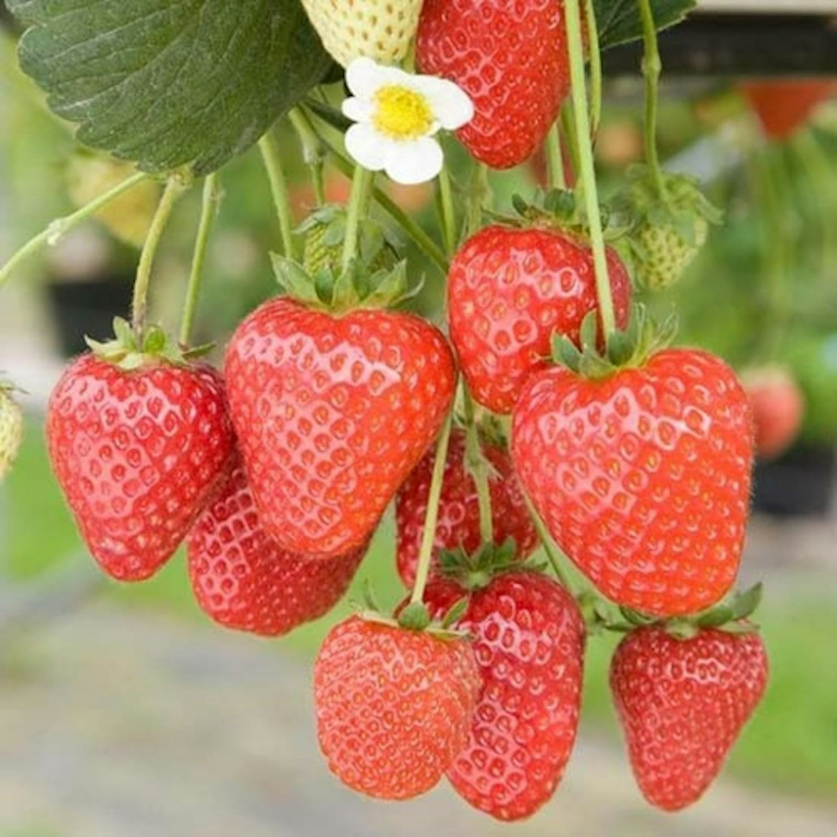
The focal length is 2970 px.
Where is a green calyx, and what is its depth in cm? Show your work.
Location: (701, 620)
Edges: (610, 629), (757, 607)
Apparent size = sqrt((757 - 610)^2 + (629 - 607)^2) = 149 px
Actual size: about 3.0 cm
Distance = focal length * actual size / apparent size = 2970 * 3.0 / 149 = 59.8 cm
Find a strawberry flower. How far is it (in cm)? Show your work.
Location: (401, 120)
Edges: (346, 81), (441, 148)
Apparent size = sqrt((441 - 346)^2 + (148 - 81)^2) = 116 px
Actual size: about 2.0 cm
Distance = focal length * actual size / apparent size = 2970 * 2.0 / 116 = 51.2 cm
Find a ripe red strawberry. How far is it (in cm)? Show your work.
Location: (642, 477)
Edges: (567, 369), (705, 605)
Apparent size = sqrt((705 - 567)^2 + (605 - 369)^2) = 273 px
Actual size: about 4.6 cm
Distance = focal length * actual size / apparent size = 2970 * 4.6 / 273 = 50.0 cm
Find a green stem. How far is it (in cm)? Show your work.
Location: (432, 512)
Edges: (417, 601), (452, 410)
Apparent size = sqrt((452 - 417)^2 + (601 - 410)^2) = 194 px
Actual size: about 3.5 cm
Distance = focal length * actual size / apparent size = 2970 * 3.5 / 194 = 53.6 cm
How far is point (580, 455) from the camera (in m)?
0.498
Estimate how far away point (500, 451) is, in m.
0.579
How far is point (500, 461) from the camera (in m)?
0.577
